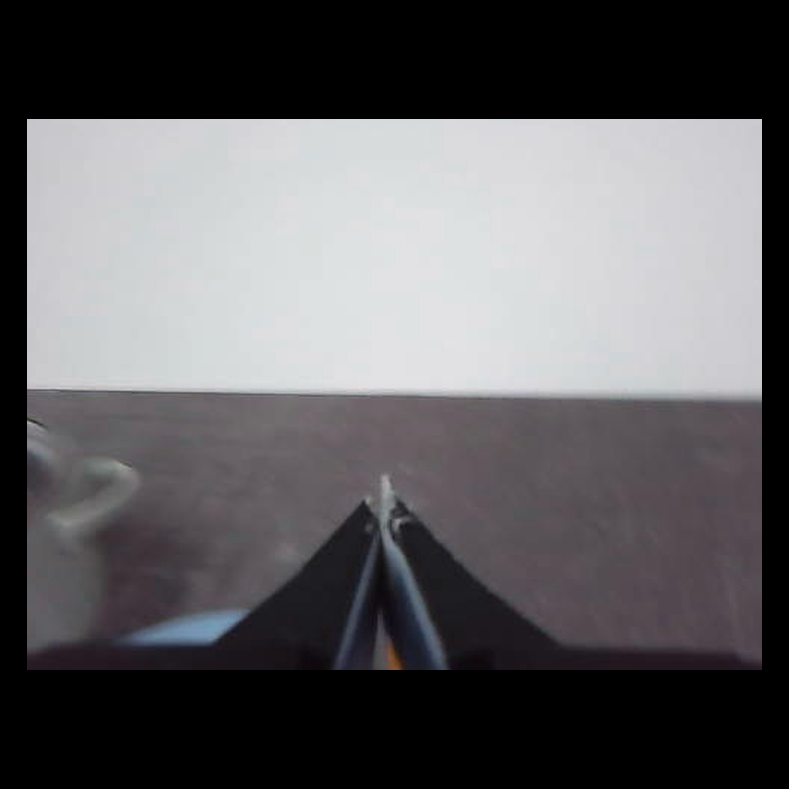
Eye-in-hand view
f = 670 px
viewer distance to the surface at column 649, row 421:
73.3 centimetres
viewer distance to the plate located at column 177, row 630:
43.3 centimetres
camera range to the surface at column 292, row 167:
73.6 centimetres
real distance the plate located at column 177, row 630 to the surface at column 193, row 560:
11.3 centimetres
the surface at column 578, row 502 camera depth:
59.5 centimetres
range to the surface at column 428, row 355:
82.1 centimetres
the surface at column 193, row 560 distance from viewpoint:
54.2 centimetres
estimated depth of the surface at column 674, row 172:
68.5 centimetres
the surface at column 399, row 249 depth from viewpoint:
76.3 centimetres
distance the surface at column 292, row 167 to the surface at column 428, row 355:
26.8 centimetres
